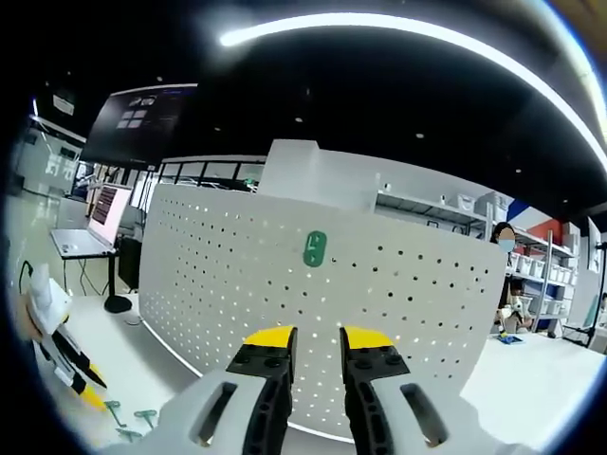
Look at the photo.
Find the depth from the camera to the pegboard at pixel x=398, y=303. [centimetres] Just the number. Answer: 21.6
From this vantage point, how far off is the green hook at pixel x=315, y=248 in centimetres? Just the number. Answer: 25.0
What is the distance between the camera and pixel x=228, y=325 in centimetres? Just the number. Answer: 27.3
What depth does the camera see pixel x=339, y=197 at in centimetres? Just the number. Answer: 276.2
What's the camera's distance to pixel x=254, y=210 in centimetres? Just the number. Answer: 28.1
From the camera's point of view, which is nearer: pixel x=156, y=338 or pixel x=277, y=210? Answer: pixel x=277, y=210
